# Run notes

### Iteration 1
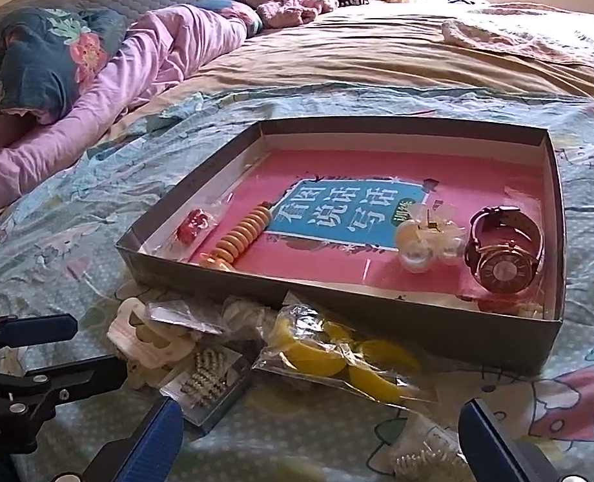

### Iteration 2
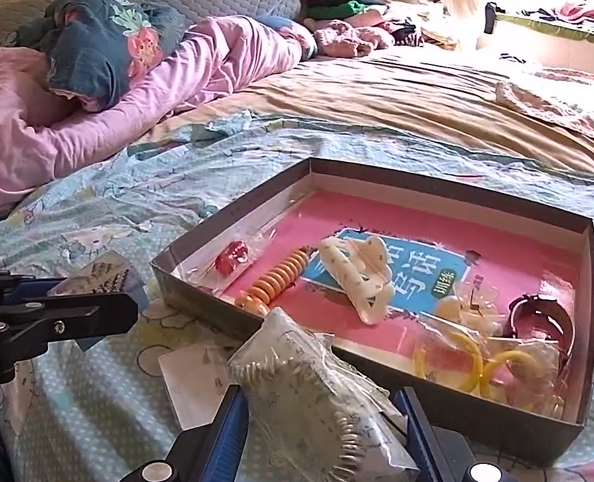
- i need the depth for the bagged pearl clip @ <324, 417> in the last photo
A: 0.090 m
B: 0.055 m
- A
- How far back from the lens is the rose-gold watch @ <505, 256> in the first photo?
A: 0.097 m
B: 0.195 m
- B
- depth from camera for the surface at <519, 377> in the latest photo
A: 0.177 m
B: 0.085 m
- A
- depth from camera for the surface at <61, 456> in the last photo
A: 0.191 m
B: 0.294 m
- A
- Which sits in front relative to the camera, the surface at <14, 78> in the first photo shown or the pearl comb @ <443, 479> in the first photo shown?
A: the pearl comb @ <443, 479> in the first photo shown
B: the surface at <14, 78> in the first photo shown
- A
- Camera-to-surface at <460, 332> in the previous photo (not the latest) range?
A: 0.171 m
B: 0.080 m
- A
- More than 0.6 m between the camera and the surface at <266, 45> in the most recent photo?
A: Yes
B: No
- A
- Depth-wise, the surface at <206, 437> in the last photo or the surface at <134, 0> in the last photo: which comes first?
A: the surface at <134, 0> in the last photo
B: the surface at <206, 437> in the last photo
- B
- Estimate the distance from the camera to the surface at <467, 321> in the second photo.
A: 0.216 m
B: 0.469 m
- A
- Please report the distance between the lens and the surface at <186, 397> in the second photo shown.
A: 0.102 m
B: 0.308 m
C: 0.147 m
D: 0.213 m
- D
